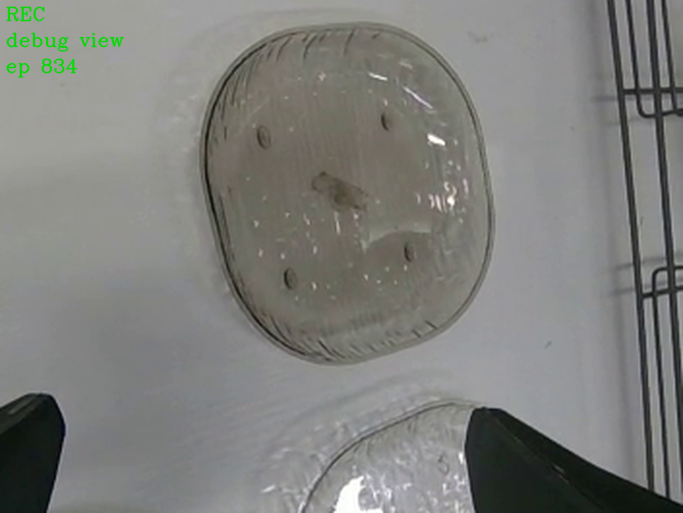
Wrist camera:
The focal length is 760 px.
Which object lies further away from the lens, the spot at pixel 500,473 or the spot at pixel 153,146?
The spot at pixel 153,146.
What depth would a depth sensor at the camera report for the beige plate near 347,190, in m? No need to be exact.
0.35 metres.
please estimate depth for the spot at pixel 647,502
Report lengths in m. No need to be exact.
0.09 metres.
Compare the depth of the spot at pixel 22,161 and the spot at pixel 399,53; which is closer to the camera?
The spot at pixel 22,161.
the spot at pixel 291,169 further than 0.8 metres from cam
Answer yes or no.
No.
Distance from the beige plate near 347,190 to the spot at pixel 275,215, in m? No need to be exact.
0.04 metres.
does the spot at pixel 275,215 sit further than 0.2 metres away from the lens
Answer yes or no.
Yes.
